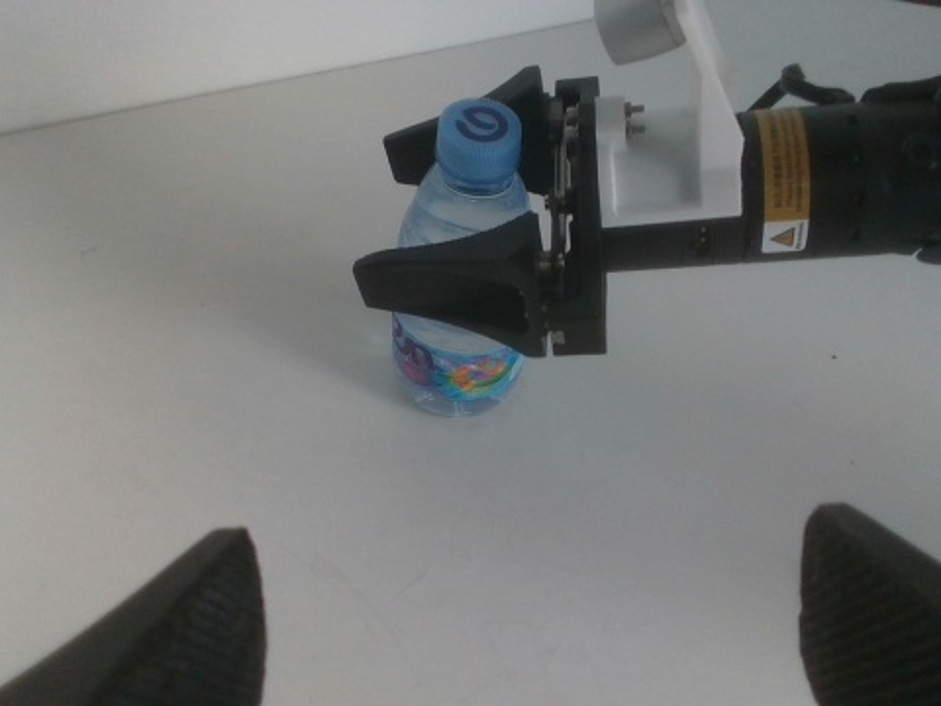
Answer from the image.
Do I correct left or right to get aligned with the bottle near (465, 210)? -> Left.
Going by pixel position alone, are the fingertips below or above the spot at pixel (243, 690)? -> Above.
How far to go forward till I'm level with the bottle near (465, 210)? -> 238 mm.
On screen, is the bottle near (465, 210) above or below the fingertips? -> Above.
